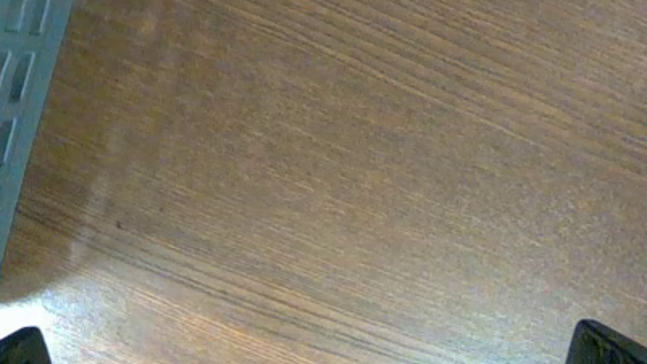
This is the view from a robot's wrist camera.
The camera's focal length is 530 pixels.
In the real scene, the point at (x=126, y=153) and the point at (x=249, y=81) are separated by 9.0 cm, point to point.
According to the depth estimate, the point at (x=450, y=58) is 30.2 cm from the camera.
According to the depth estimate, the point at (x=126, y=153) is 32.3 cm from the camera.
